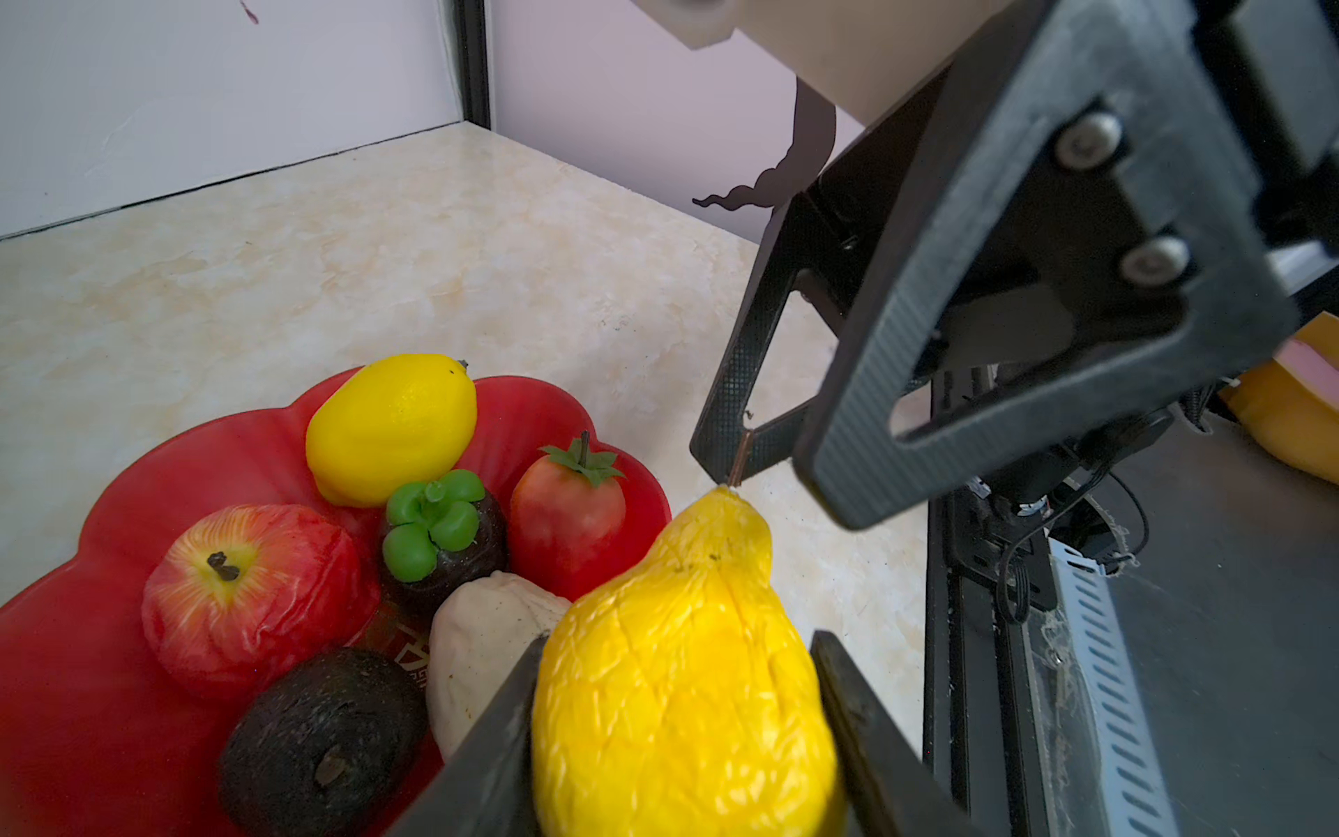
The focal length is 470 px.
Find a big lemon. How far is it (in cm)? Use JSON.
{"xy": [681, 730], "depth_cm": 6.4}
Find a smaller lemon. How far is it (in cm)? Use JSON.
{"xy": [392, 428], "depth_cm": 22.4}
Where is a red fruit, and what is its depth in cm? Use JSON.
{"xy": [262, 591], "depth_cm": 17.1}
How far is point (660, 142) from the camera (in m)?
0.665
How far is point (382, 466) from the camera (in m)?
0.223
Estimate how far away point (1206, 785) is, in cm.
26.6
